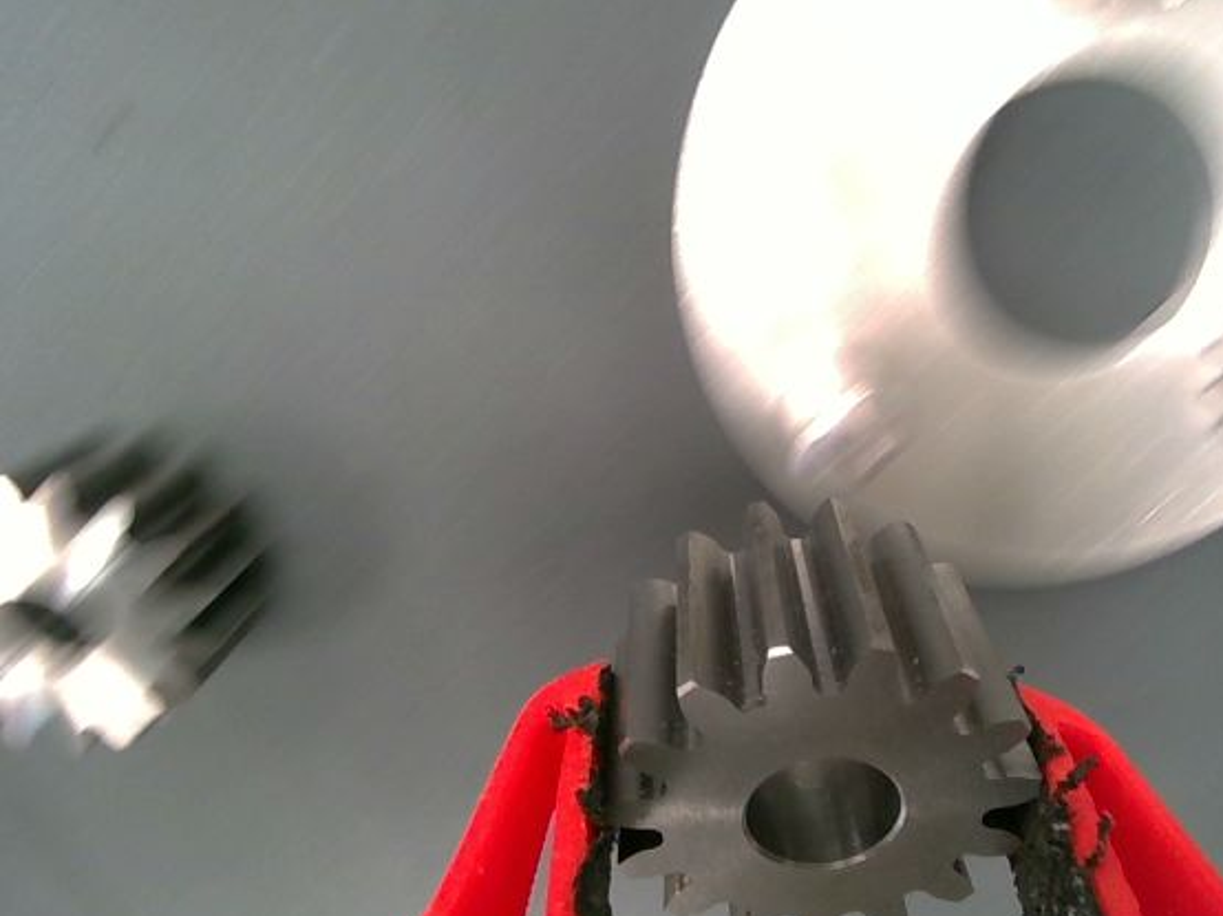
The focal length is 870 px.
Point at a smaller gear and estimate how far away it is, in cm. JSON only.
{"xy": [822, 782], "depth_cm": 9.0}
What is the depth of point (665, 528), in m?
0.17
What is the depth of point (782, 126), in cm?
14.2
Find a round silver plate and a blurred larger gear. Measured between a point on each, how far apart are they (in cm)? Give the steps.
Round silver plate: at (862, 336), depth ~ 15.5 cm
Blurred larger gear: at (122, 599), depth ~ 14.2 cm
Gap across the image ~ 13.3 cm
Depth gap = 15.5 - 14.2 = 1.3 cm
Total distance = sqrt(gap across the image**2 + depth gap**2) = sqrt(13.3**2 + 1.3**2) = 13.4 cm
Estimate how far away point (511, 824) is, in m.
0.07
